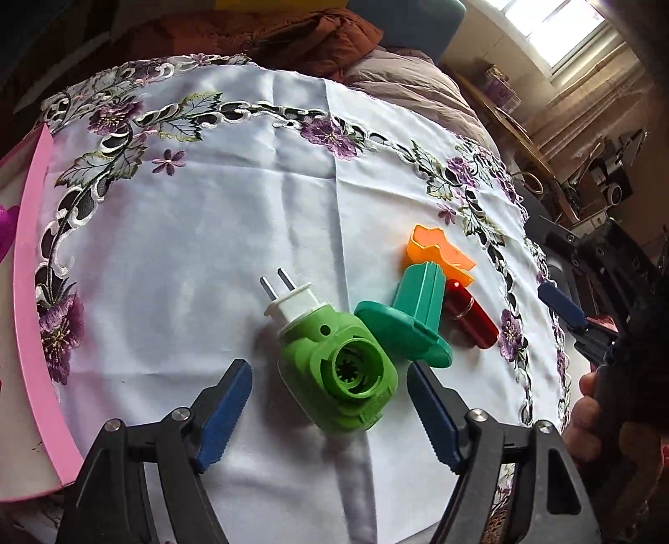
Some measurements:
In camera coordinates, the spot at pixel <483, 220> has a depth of 28.5 centimetres.
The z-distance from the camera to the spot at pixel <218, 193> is 15.6 centimetres.
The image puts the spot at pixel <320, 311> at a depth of 11.6 centimetres.
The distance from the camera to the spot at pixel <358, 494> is 12.3 centimetres.
